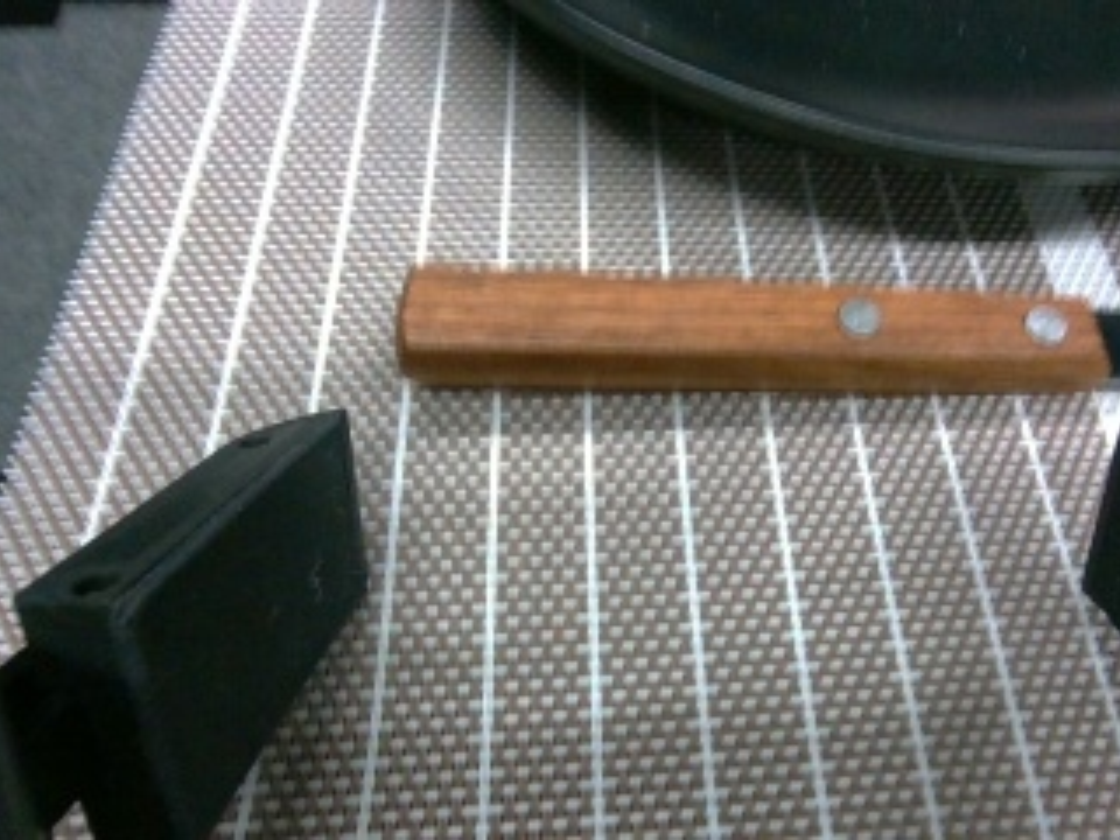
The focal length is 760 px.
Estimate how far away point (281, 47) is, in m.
0.138
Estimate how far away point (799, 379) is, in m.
0.106
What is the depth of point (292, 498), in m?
0.072
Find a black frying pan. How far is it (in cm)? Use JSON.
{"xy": [1100, 85], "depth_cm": 13.2}
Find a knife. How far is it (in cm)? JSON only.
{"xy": [498, 327], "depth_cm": 10.0}
